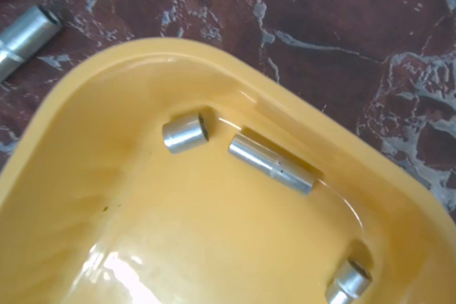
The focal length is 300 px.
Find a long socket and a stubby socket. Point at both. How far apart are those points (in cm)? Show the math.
Long socket: pixel (271, 165), depth ≈ 15.4 cm
Stubby socket: pixel (184, 134), depth ≈ 15.1 cm
Offset across the image ≈ 4.6 cm
Depth offset = 15.4 − 15.1 = 0.3 cm
Total distance = √(offset across the image² + depth offset²) = √(4.6² + 0.3²) = 4.6 cm
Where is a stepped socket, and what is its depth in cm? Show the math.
Pixel: (347, 284)
Edge pixels: (328, 302), (362, 268)
Size in the image = √((362 − 328)² + (302 − 268)²) = 48 px
Real size ≈ 2.4 cm
Distance = focal length × real size ÷ size in the image = 300 × 2.4 ÷ 48 = 15.0 cm
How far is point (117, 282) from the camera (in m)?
0.165
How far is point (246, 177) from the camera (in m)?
0.163
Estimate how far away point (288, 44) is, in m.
0.164
